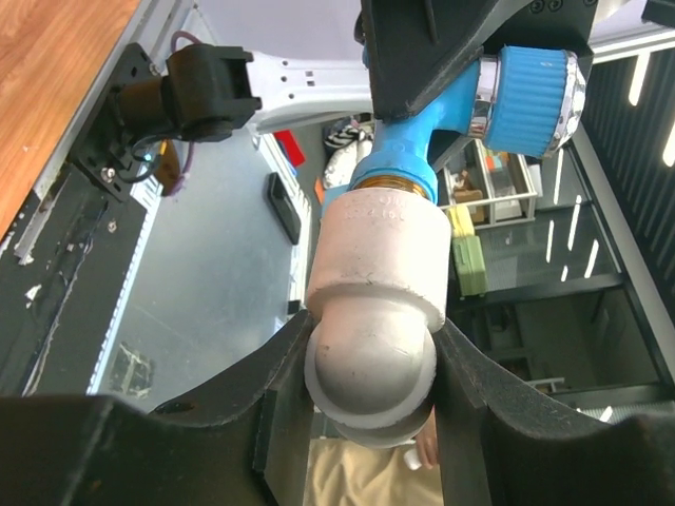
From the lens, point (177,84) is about 0.45 m away.
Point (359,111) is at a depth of 0.53 m.
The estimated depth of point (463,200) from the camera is 4.39 m.
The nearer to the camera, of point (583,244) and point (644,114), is point (644,114).
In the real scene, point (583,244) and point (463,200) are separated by 1.22 m, point to point.
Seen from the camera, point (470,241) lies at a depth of 4.11 m.
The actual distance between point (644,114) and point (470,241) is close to 1.78 m.
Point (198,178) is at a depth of 0.65 m.
